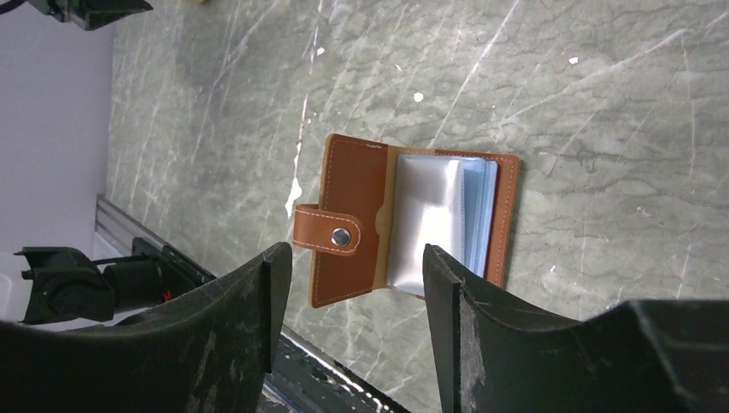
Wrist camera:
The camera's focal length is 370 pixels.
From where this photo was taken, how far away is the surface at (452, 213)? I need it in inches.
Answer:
9 inches
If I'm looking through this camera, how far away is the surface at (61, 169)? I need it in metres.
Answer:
0.63 metres
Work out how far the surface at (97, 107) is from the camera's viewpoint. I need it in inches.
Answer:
25 inches
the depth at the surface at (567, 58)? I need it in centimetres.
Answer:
20 centimetres
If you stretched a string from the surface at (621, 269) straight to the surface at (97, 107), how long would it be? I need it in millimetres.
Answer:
780 millimetres
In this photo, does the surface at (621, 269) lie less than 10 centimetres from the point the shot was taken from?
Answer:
No
